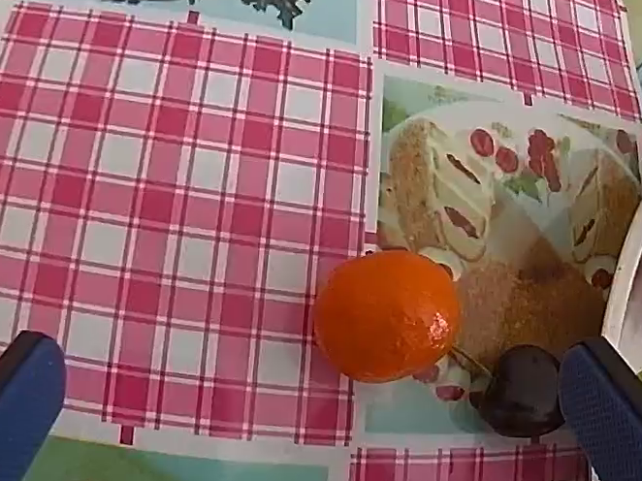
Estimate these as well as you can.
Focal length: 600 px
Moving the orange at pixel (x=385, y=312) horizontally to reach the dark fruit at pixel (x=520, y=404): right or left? right
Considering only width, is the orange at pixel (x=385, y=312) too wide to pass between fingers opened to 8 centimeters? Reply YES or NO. NO
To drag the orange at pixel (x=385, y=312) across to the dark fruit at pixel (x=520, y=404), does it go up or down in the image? down
